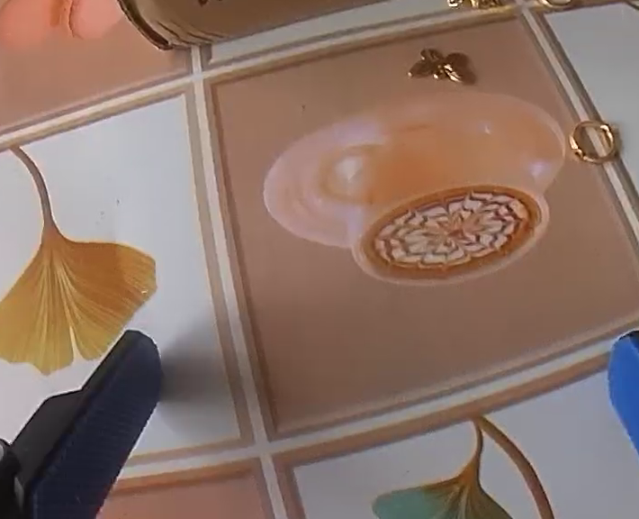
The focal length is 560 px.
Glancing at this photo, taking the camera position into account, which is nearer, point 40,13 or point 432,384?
point 432,384

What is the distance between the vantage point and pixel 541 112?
129mm

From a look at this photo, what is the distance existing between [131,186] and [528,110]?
103 mm

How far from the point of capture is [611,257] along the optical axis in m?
0.115

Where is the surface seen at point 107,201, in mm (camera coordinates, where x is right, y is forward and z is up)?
(-54, 134, 14)

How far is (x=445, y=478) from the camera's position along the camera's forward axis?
104 mm

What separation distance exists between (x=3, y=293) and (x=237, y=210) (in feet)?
0.221

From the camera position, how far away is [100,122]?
5.61 inches

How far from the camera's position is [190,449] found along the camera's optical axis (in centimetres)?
11.2

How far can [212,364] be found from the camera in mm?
118

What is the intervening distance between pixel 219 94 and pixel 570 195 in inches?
3.68

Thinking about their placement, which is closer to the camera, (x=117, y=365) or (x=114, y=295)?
(x=117, y=365)

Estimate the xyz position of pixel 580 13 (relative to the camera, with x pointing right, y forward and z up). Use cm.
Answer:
(7.7, 13.9, 7.2)

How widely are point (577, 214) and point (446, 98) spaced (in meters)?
0.044

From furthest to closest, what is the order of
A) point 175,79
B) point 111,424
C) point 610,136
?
point 175,79 > point 610,136 > point 111,424

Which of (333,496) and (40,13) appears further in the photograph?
(40,13)

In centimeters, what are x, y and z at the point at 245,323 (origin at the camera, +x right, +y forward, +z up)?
(-1.6, 12.0, -1.4)

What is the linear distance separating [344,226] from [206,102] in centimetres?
5.2

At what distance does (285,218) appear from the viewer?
12.7cm

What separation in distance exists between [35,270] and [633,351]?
13.8cm

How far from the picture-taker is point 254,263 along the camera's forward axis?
12.4 cm

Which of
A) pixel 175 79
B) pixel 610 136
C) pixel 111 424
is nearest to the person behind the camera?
pixel 111 424

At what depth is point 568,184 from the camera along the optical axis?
0.122 meters
